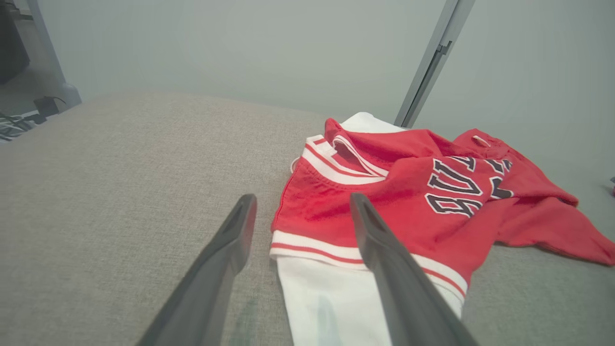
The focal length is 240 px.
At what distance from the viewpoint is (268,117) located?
0.364 metres

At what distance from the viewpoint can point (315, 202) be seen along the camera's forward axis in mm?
195

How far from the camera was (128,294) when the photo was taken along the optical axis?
143 mm

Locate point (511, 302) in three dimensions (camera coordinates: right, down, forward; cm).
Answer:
(16.2, 10.6, 18.1)

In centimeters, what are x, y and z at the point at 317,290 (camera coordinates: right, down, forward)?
(0.7, 8.0, 15.6)

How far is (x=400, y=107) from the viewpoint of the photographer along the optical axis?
2.324ft

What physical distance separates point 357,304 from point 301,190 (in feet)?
0.292

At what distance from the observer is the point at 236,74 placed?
62.3 centimetres

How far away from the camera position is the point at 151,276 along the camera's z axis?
15.3cm

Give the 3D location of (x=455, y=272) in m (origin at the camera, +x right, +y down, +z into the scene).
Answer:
(0.105, 0.074, 0.166)

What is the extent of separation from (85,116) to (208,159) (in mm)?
201

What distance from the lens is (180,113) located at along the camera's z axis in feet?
1.092

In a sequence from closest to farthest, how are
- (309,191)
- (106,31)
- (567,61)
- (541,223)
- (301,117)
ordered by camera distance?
(309,191) → (541,223) → (301,117) → (106,31) → (567,61)

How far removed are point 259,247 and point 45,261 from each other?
0.460 ft

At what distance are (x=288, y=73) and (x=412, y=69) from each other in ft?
1.093

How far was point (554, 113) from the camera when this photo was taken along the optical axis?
2.373 feet

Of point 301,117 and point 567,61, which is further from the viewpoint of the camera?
point 567,61

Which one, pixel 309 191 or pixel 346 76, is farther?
pixel 346 76

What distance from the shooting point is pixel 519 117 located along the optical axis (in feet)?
2.403

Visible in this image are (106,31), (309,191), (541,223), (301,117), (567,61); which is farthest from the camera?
(567,61)

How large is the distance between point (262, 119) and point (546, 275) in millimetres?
361

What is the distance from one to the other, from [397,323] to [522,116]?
0.962 metres

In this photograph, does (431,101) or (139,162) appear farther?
(431,101)
